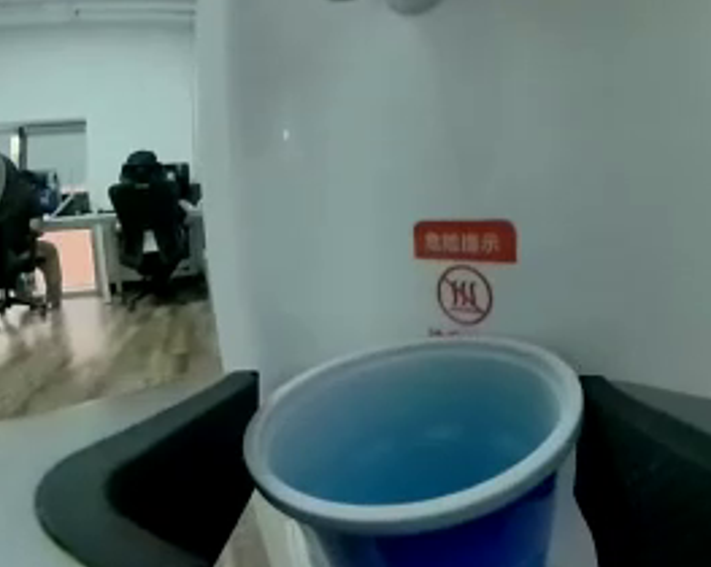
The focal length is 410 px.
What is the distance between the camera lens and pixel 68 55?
3.30 m

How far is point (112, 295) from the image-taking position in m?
3.53

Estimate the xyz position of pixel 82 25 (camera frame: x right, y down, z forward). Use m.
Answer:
(-2.886, -2.415, 3.269)

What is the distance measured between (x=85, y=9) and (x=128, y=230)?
246.6 centimetres

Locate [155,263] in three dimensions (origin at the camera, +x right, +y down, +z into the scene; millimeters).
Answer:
(-1603, -115, 3202)

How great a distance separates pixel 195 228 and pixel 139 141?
108.2 centimetres

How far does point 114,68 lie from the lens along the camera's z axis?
137.03 inches

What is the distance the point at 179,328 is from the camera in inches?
97.82

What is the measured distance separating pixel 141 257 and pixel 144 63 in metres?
2.07

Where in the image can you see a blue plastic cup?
(423, 506)

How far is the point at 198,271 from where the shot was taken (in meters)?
3.92

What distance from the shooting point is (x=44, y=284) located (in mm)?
3269

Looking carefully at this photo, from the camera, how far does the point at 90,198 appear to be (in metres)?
3.66

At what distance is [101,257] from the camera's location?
3.36 m
